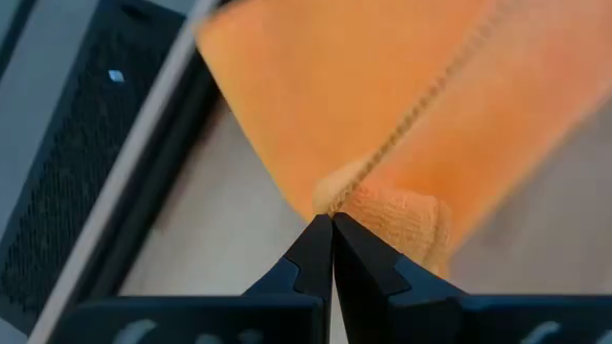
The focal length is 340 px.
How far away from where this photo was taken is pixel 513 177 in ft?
0.55

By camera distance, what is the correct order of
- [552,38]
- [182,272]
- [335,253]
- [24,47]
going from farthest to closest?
[24,47]
[182,272]
[552,38]
[335,253]

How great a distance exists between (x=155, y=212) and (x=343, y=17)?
161mm

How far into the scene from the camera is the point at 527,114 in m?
0.17

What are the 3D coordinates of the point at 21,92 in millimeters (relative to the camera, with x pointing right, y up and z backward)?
(-1133, 316, -1306)

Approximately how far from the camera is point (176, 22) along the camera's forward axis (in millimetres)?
519

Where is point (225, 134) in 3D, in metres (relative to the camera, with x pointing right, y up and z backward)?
(-0.049, 0.023, -0.205)

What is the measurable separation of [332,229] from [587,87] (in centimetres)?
15.6

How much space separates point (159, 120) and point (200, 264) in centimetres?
8.9

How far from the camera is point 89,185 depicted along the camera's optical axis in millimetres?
542

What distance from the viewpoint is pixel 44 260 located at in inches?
21.99

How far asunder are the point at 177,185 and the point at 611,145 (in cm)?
23.3

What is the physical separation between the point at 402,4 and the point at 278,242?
0.15m

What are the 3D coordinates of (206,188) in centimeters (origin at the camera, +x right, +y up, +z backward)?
(-6.1, -1.0, -20.6)

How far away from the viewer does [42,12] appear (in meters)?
1.29

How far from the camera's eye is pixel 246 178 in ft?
0.66

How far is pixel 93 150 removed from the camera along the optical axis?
1.774 feet

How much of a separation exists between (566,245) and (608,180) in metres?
0.04

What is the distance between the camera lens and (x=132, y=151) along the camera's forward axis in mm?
204

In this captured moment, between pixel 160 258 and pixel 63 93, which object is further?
pixel 63 93

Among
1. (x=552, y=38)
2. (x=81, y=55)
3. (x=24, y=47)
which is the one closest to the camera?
(x=552, y=38)

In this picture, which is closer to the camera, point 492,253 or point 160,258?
point 492,253

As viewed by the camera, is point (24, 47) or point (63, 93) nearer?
point (63, 93)
